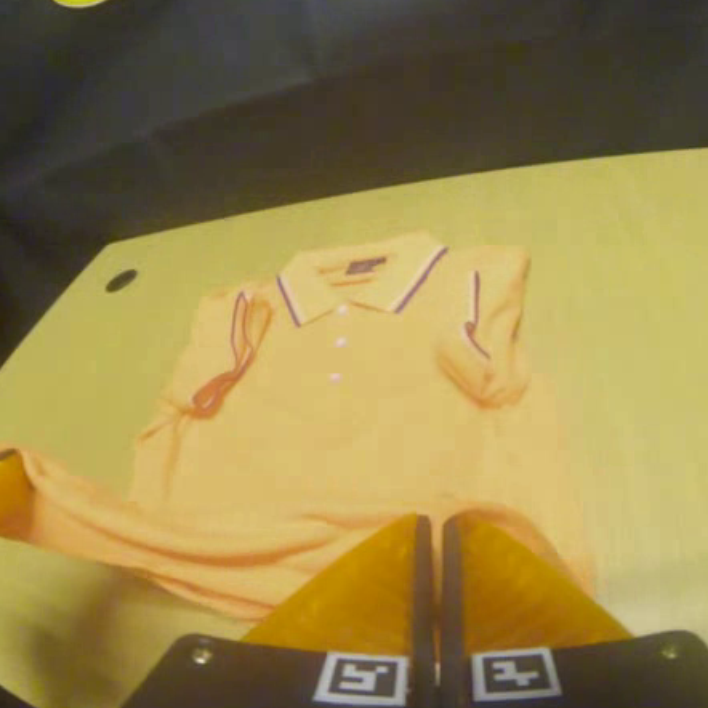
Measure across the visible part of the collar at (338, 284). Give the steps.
True span ≈ 14.2 cm
Edges: (283, 294), (431, 268)
Apparent span = √((431 − 283)² + (294 − 268)²) = 150 px
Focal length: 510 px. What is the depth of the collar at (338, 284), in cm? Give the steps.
Distance = focal length × true span / apparent span = 510 × 14.2 / 150 = 48.3 cm
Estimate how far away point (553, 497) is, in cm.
25.9
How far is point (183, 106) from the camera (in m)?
0.604
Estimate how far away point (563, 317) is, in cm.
38.4
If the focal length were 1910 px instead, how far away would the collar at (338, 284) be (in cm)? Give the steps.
Distance = focal length × true span / apparent span = 1910 × 14.2 / 150 = 180.8 cm
